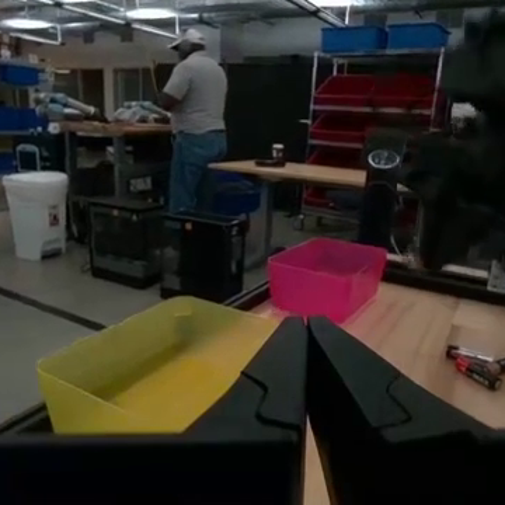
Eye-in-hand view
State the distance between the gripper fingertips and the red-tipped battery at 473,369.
44 centimetres
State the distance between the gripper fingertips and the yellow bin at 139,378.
36 centimetres
